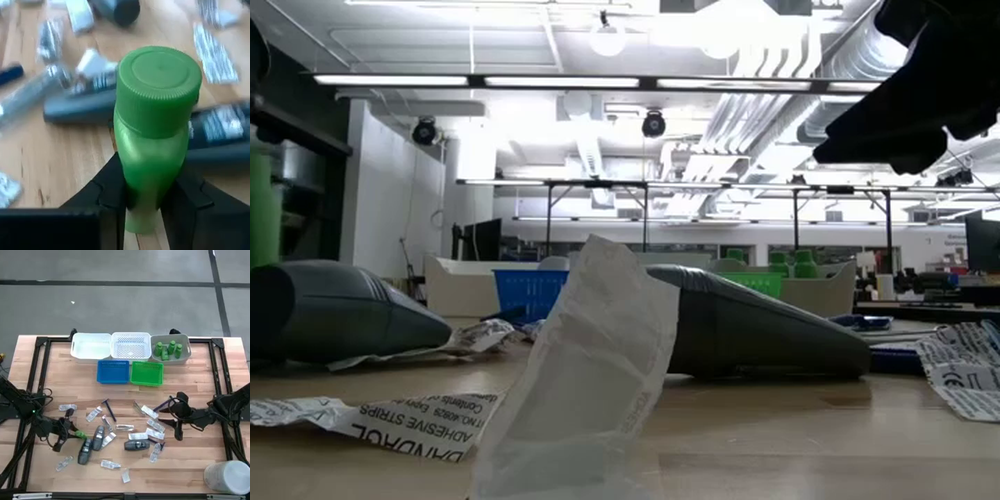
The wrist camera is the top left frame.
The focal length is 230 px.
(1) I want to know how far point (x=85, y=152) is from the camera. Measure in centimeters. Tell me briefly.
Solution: In camera coordinates, point (x=85, y=152) has a depth of 16.6 cm.
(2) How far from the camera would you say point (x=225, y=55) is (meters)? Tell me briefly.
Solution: The estimated depth of point (x=225, y=55) from the camera is 0.251 m.
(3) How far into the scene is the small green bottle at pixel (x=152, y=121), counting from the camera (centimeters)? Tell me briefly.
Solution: The small green bottle at pixel (x=152, y=121) appears at a camera distance of 5.9 cm.
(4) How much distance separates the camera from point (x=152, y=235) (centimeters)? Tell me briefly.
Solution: Looking through the camera, point (x=152, y=235) is about 13.0 cm away.
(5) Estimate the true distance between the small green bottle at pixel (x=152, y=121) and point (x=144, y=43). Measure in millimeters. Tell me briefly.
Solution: Going straight from the small green bottle at pixel (x=152, y=121) to point (x=144, y=43) covers 227 mm.
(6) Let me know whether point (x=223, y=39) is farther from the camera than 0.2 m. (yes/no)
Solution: Yes.
